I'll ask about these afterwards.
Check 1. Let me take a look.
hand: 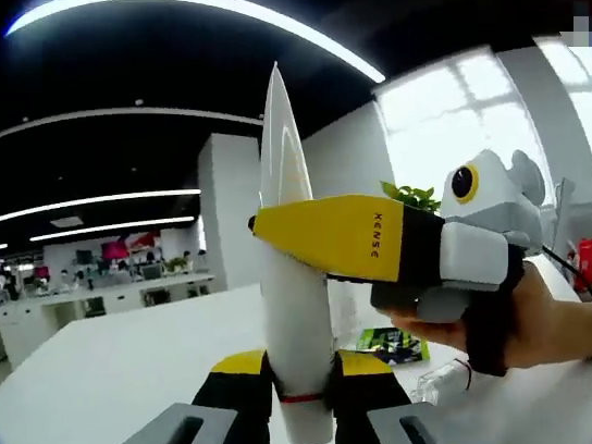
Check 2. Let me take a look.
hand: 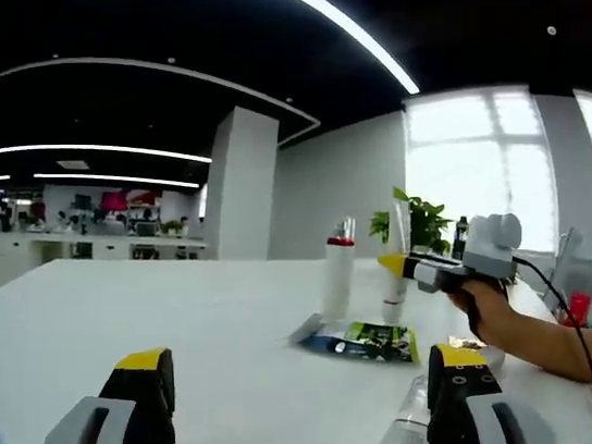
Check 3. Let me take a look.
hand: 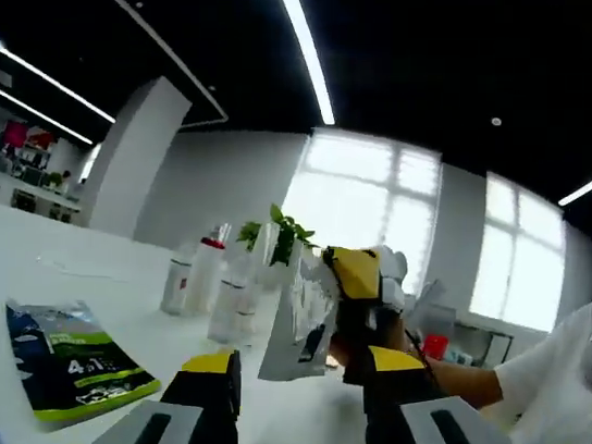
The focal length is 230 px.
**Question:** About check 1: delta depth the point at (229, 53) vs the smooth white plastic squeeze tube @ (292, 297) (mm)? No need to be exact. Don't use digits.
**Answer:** One thousand six hundred forty-two millimetres

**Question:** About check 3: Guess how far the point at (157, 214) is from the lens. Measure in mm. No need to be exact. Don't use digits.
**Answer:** Two thousand eight hundred eighty-eight millimetres

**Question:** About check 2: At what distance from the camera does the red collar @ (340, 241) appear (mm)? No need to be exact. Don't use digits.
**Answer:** Three hundred fifty-six millimetres

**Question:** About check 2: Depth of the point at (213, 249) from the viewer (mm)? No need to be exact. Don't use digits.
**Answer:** Two thousand six hundred fifty-three millimetres

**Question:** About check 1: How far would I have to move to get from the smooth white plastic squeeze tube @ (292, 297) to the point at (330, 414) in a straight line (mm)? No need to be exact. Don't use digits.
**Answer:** Sixty millimetres

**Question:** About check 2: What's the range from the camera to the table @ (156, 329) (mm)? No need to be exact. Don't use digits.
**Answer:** Two hundred twenty-seven millimetres

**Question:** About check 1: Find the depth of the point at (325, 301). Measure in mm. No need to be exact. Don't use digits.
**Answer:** Eighty-five millimetres

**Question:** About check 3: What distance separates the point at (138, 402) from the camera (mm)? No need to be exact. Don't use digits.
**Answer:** Ninety-three millimetres

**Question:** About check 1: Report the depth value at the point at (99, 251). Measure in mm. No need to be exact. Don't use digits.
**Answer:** Three thousand four hundred ninety-eight millimetres

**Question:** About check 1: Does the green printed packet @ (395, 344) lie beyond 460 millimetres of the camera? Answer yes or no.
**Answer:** No

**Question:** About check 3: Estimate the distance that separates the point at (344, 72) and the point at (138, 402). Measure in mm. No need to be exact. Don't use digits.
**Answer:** Two thousand five hundred sixty-seven millimetres

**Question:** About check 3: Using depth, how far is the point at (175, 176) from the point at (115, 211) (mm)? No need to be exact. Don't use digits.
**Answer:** One thousand two hundred eleven millimetres

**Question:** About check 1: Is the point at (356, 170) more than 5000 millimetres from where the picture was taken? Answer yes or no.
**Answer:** No

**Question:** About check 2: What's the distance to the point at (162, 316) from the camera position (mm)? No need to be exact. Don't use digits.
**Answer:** Two hundred seventy-one millimetres

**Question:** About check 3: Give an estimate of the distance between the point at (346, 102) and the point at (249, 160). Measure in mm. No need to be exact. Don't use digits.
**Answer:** One thousand three hundred ninety millimetres

